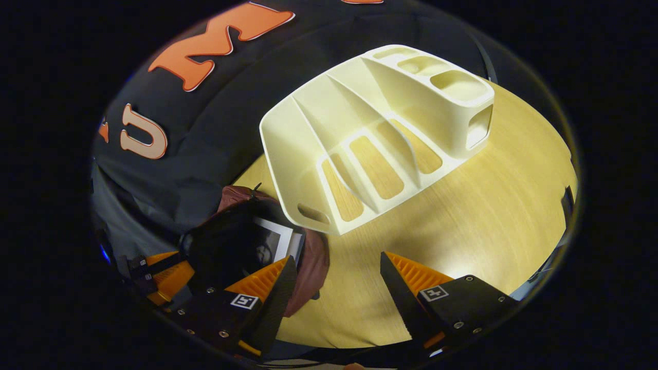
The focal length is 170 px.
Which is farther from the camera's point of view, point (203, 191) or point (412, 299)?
point (203, 191)

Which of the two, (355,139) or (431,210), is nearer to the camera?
(431,210)

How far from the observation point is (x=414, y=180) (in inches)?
9.72

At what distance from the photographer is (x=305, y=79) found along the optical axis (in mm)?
364

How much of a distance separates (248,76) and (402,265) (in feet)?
1.675

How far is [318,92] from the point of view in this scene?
25.0cm

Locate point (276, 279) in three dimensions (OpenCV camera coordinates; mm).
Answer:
(-39, 76, 102)

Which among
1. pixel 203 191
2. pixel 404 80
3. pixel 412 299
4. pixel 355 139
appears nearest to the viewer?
pixel 412 299

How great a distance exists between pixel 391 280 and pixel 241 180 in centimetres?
64.6

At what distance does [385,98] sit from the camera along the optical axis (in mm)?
283

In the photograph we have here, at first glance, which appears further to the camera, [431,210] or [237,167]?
[237,167]

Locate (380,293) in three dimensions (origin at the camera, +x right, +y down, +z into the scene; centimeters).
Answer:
(8.1, 18.6, 20.4)

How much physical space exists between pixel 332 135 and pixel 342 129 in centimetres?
2.7

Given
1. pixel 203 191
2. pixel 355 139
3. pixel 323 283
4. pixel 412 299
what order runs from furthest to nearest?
pixel 203 191
pixel 355 139
pixel 323 283
pixel 412 299

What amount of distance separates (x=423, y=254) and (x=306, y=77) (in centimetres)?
53.1

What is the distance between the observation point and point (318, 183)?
0.336m

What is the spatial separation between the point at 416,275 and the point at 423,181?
0.195 m

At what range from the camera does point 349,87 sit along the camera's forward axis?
0.251 m

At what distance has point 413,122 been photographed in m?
0.270

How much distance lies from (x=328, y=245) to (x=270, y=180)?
0.975 ft

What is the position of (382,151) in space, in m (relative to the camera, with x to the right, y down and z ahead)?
(0.103, -0.083, 0.304)

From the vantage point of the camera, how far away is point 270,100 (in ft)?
1.286

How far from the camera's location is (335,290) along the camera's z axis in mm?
243
